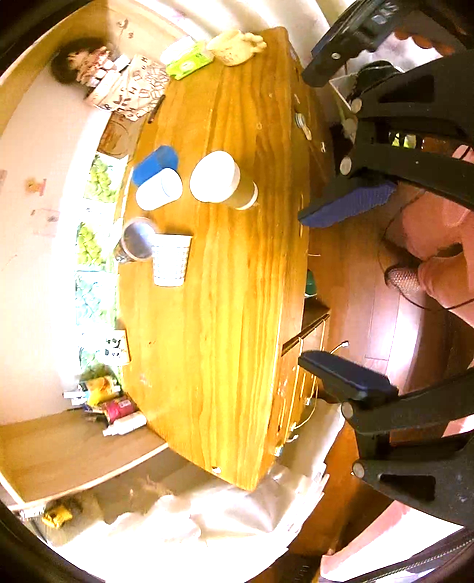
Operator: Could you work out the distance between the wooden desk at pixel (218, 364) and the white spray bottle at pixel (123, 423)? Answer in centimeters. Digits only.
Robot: 35.9
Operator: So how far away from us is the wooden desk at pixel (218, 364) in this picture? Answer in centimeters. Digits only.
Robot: 36.3
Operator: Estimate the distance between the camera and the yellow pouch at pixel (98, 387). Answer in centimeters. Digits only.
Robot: 49.5
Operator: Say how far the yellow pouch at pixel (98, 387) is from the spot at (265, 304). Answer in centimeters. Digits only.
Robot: 53.9
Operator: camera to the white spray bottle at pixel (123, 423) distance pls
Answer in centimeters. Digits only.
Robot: 44.5
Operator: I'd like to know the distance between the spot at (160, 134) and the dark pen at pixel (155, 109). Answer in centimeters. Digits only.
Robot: 13.7
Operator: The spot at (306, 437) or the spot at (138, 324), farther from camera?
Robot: spot at (306, 437)
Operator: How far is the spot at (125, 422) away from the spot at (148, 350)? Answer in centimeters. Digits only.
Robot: 23.0
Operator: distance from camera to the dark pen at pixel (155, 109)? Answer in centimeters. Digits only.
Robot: 46.1
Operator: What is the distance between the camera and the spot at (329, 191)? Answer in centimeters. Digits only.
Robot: 8.3
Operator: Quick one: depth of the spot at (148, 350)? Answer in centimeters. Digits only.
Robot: 46.5
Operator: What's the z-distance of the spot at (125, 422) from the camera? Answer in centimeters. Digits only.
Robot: 45.2
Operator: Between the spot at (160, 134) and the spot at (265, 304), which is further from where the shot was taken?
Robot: spot at (160, 134)
